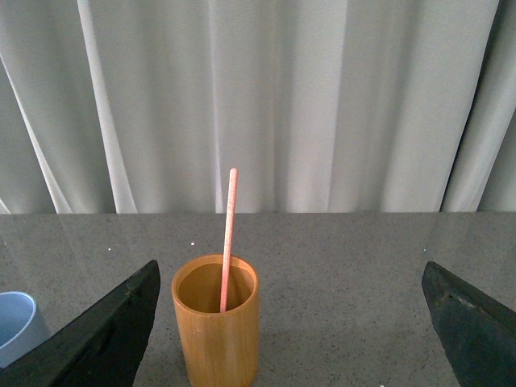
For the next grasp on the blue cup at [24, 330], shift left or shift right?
left

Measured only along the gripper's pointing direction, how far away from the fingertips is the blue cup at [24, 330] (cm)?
11.0 cm

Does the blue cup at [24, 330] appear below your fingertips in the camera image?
yes

